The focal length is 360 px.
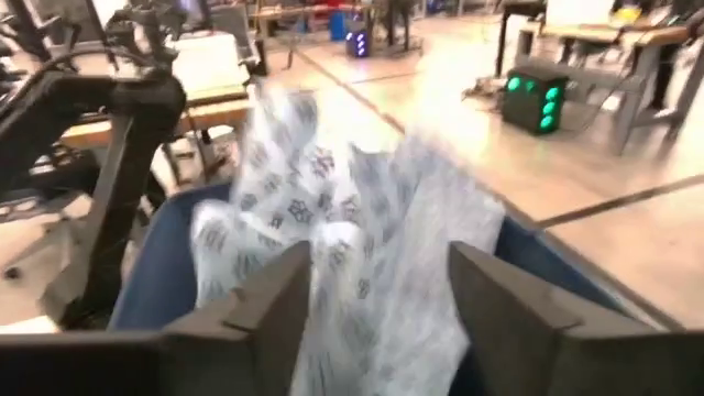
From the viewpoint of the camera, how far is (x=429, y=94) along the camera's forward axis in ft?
13.074

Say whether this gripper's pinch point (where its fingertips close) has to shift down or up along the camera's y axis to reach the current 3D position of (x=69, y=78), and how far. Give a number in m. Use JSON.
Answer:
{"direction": "up", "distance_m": 0.128}

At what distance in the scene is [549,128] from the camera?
116.97 inches

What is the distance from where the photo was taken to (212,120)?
1.561 metres

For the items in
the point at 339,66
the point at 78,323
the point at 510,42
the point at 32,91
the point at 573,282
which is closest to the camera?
the point at 573,282

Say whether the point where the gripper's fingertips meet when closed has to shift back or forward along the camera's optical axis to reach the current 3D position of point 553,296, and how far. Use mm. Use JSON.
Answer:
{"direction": "back", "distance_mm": 39}

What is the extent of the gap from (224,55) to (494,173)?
1.874 m

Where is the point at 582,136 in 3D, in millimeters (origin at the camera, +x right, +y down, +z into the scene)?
(1887, -479, 2883)

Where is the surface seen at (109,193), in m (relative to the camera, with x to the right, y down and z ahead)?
(-0.258, -0.003, 0.378)

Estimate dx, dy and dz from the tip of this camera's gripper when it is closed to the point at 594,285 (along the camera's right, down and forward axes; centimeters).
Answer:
(14.0, 3.7, 11.0)

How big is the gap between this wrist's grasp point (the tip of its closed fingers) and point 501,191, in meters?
2.403

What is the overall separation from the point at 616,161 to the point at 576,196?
64.1cm

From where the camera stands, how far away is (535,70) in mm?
2857

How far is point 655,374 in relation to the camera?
4.3 centimetres

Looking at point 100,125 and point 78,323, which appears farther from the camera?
point 100,125

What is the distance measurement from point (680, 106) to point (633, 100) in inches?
23.86

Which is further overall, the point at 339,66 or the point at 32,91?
the point at 339,66

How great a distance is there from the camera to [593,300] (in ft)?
0.705

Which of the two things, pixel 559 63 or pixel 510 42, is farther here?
pixel 510 42

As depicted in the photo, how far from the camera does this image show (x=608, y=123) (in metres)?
3.069

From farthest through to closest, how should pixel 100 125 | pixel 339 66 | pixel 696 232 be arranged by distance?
1. pixel 339 66
2. pixel 696 232
3. pixel 100 125

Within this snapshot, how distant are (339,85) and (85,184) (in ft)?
10.657

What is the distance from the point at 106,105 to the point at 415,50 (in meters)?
5.737

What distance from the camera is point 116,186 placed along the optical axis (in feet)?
1.243

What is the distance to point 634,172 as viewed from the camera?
2376 mm

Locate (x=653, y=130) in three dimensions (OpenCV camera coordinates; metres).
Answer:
(2.465, -0.531, 2.872)

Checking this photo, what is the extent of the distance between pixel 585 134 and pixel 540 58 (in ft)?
2.498
